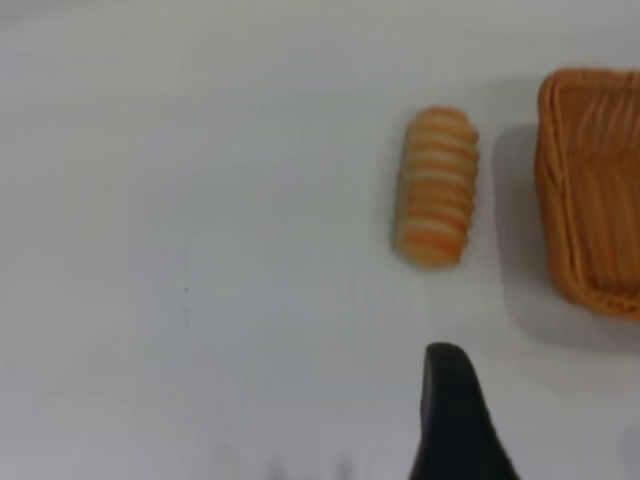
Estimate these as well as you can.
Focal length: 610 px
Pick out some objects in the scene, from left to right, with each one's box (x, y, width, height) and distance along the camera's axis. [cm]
bread loaf: [394, 107, 84, 161]; 49.0 cm
brown wicker basket: [535, 69, 105, 251]; 53.4 cm

